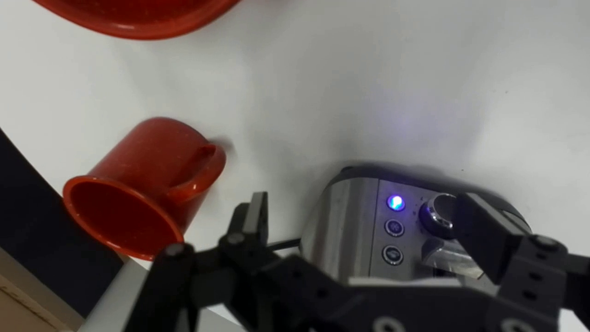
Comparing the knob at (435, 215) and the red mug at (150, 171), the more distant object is the red mug.
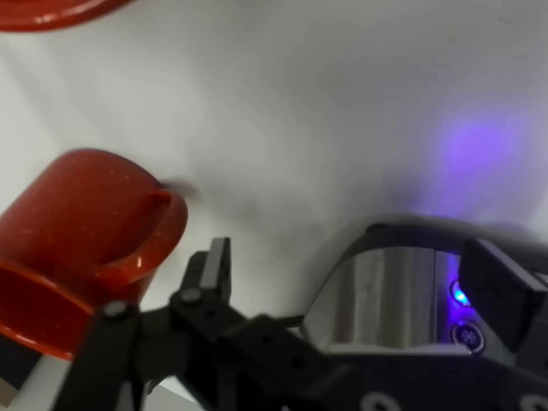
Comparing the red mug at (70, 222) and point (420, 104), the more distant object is the red mug at (70, 222).
